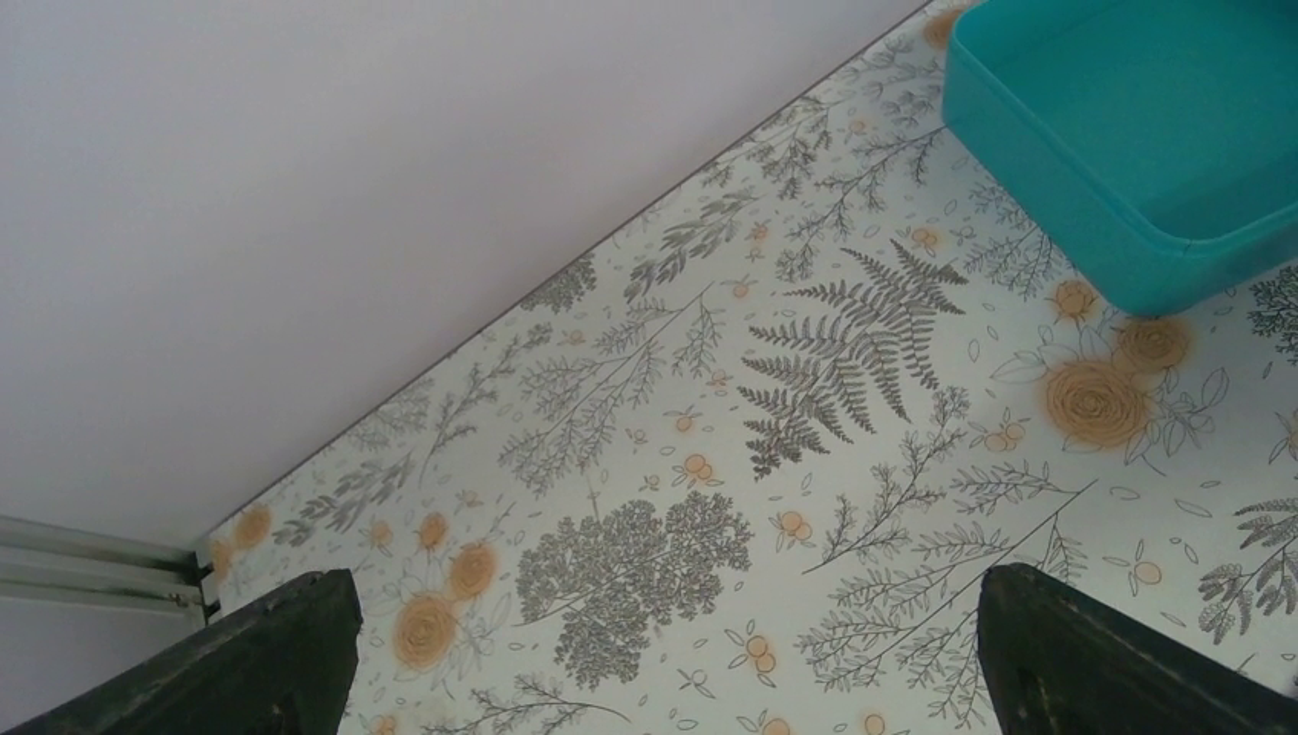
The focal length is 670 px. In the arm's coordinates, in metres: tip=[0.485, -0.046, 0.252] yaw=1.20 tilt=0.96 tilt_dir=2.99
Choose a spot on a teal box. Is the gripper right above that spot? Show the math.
Teal box: pixel (1119, 100)
Going straight down, the gripper lands at: (824, 680)
Gap right in the picture ≈ 0.200 m
Gap up in the picture ≈ 0.289 m
Picture right, in the arm's axes = (cos(yaw), sin(yaw)) = (cos(1.20), sin(1.20)) = (0.362, 0.932)
Picture up, in the arm's axes = (-sin(yaw), cos(yaw)) = (-0.932, 0.362)
Move = gap right * picture right + gap up * picture up = 0.200 * (0.362, 0.932) + 0.289 * (-0.932, 0.362) = (-0.197, 0.291) m
Target = tip + move = (0.485, -0.046) + (-0.197, 0.291) = (0.288, 0.245) m
Length of the move = sqrt((-0.197)^2 + 0.291^2) = 0.351 m
Lined up (within 0.02 m)? 0.351 >= 0.02, so no
